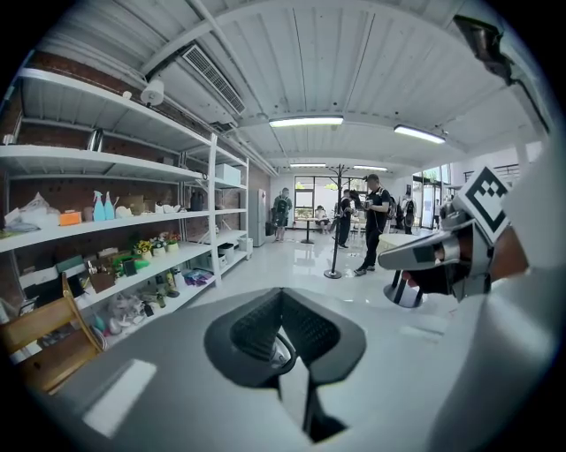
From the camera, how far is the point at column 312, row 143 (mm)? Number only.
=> 3250
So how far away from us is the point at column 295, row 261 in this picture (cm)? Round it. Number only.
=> 252
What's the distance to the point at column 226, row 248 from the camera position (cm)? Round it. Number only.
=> 186
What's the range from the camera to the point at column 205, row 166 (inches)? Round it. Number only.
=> 78
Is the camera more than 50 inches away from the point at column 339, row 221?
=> yes
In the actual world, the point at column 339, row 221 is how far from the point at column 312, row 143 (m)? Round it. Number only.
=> 2.63
